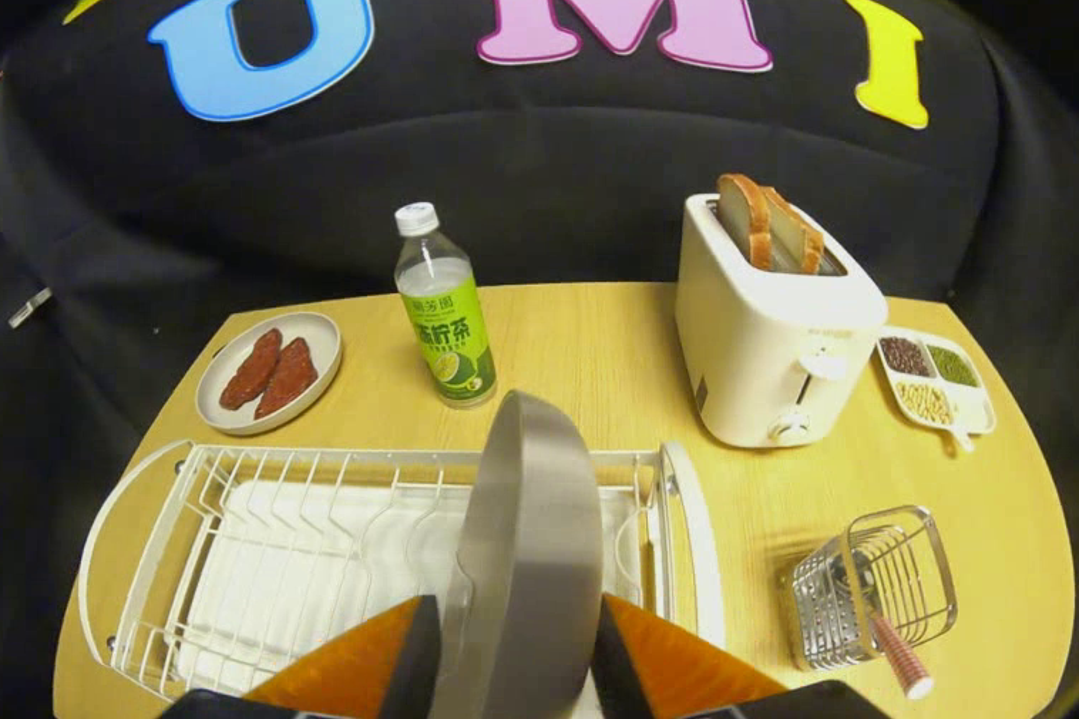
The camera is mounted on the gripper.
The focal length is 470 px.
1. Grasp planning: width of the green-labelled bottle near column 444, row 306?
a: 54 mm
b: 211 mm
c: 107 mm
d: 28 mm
a: 54 mm
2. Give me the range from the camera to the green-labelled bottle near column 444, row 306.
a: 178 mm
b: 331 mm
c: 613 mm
b: 331 mm
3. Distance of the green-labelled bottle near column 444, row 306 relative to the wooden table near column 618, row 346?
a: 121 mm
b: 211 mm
b: 211 mm
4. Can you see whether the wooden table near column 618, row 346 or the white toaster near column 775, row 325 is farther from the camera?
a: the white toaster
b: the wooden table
b: the wooden table
